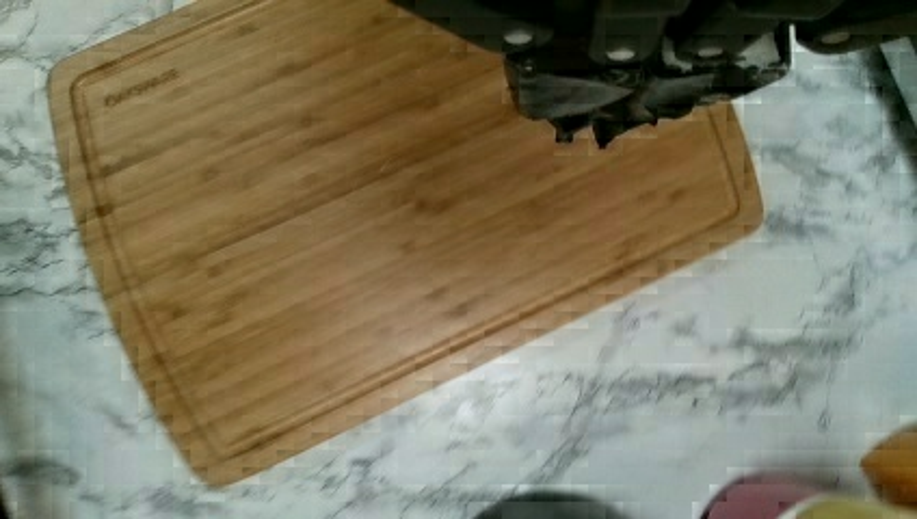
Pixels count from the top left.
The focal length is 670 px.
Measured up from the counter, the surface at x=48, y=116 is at 0 cm.
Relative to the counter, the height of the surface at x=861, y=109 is 0 cm.
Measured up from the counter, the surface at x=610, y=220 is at 2 cm.
